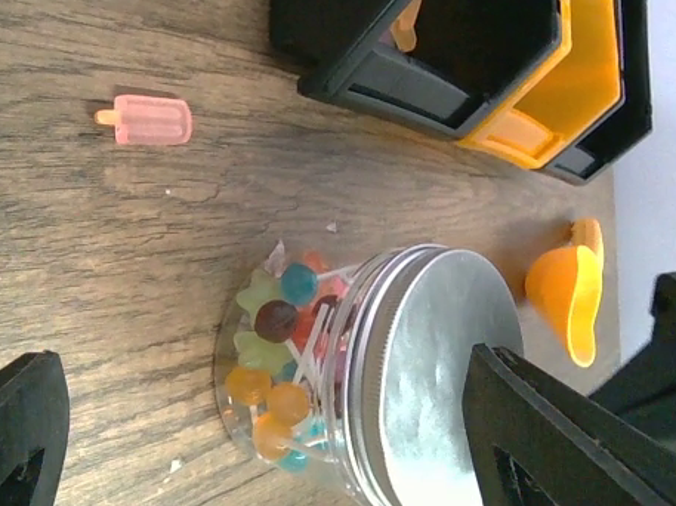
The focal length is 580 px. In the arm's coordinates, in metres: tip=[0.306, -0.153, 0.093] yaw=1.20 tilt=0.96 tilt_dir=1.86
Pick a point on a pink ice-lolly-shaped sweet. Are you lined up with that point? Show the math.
Pink ice-lolly-shaped sweet: pixel (144, 120)
Spot straight below the gripper: (24, 329)
Error right in the image ≈ 0.035 m
Error up in the image ≈ 0.060 m
Image right, in the arm's axes = (cos(yaw), sin(yaw)) = (cos(1.20), sin(1.20)) = (0.362, 0.932)
Image up, in the arm's axes = (-sin(yaw), cos(yaw)) = (-0.932, 0.362)
Move = error right × image right + error up × image up = 0.035 × (0.362, 0.932) + 0.060 × (-0.932, 0.362) = (-0.043, 0.054) m
Goal = tip + move = (0.306, -0.153) + (-0.043, 0.054) = (0.263, -0.099) m
Length of the move = √((-0.043)² + 0.054²) = 0.069 m
Lined up (within 0.02 m)? 0.069 ≥ 0.02, so no
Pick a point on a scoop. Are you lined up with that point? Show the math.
Scoop: pixel (564, 278)
Spot straight below the gripper: (24, 329)
Error right in the image ≈ 0.356 m
Error up in the image ≈ -0.010 m (measured parallel to the ground, though from here the point appears above the landing spot)
Image right, in the arm's axes = (cos(yaw), sin(yaw)) = (cos(1.20), sin(1.20)) = (0.362, 0.932)
Image up, in the arm's axes = (-sin(yaw), cos(yaw)) = (-0.932, 0.362)
Move = error right × image right + error up × image up = 0.356 × (0.362, 0.932) + (-0.010) × (-0.932, 0.362) = (0.138, 0.328) m
Goal = tip + move = (0.306, -0.153) + (0.138, 0.328) = (0.444, 0.175) m
Length of the move = √(0.138² + 0.328²) = 0.356 m
Lined up (within 0.02 m)? 0.356 ≥ 0.02, so no
